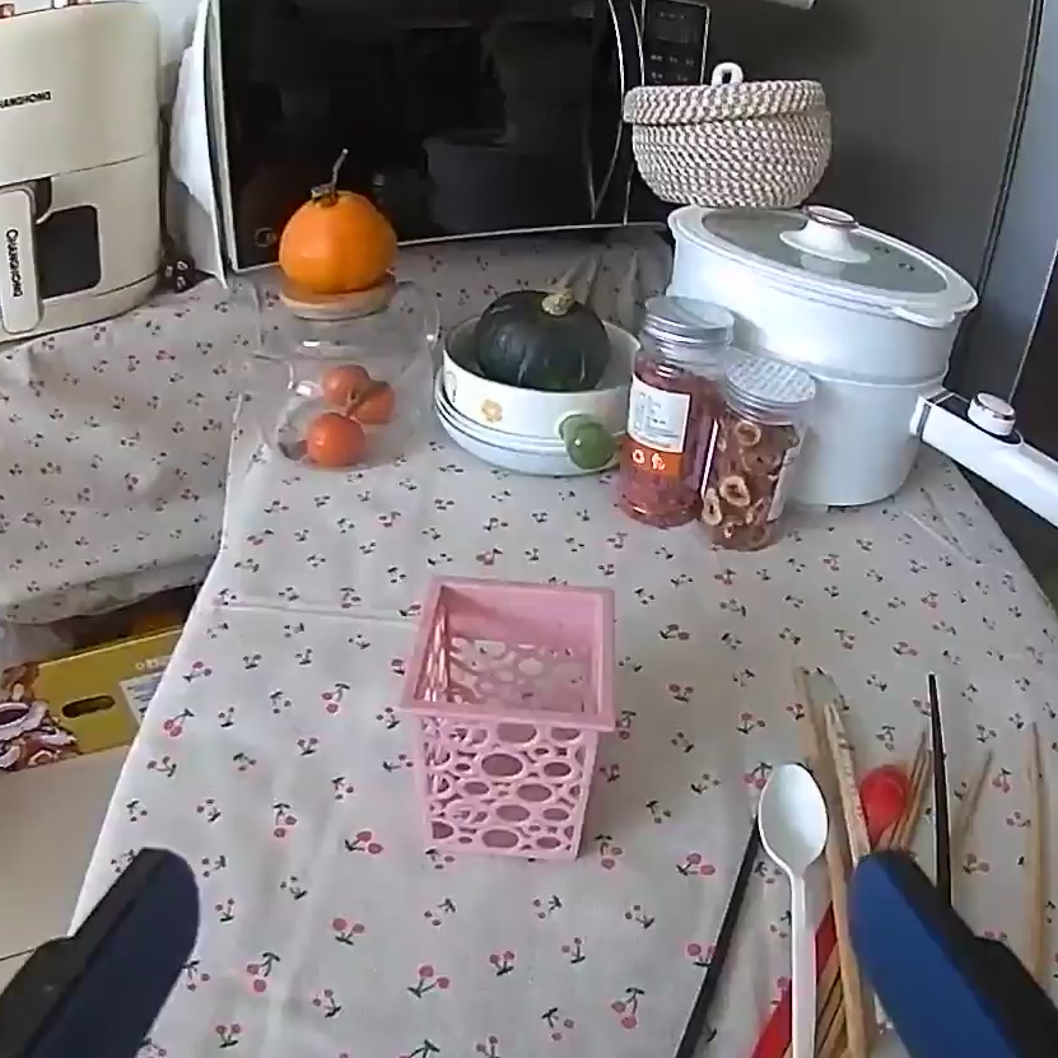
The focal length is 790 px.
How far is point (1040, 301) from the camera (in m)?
0.549
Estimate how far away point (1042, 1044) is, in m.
0.061
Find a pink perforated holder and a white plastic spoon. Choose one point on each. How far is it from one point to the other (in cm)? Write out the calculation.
Pink perforated holder: pixel (507, 671), depth: about 34.8 cm
White plastic spoon: pixel (791, 804), depth: about 35.9 cm
Difference across the image: about 15.3 cm
Depth difference = 35.9 - 34.8 = 1.1 cm
Straight-line distance = sqrt(difference across the image^2 + depth difference^2) = sqrt(15.3^2 + 1.1^2) = 15.3 cm
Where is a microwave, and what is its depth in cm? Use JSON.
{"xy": [465, 85], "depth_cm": 53.0}
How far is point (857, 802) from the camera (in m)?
0.354
